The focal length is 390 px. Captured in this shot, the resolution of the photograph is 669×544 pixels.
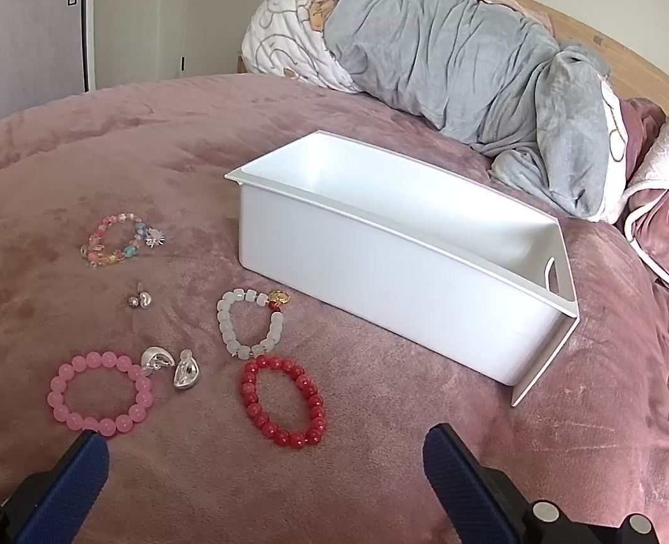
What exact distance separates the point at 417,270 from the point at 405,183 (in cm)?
16.7

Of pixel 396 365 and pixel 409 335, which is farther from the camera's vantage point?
pixel 409 335

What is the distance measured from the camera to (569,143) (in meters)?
0.636

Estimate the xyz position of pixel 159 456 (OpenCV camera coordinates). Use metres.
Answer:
(-0.103, 0.110, 0.197)

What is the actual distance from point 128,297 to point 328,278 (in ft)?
0.562

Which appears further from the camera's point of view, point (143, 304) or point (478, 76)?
point (478, 76)

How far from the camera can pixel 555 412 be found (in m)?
0.273

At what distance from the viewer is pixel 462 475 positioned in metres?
0.083

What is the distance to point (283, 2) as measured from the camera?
3.004 feet

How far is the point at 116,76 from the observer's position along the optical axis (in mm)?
2016

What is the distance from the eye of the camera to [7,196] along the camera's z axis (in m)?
0.360

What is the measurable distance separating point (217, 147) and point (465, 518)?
1.944 feet

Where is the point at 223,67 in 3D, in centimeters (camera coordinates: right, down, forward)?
(-63.2, -129.8, 213.7)

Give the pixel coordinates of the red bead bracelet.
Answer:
[284,401]

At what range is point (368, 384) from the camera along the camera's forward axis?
0.269 m

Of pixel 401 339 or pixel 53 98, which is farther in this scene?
pixel 53 98

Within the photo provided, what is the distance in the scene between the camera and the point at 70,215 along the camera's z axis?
0.360m

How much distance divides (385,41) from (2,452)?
3.467 feet
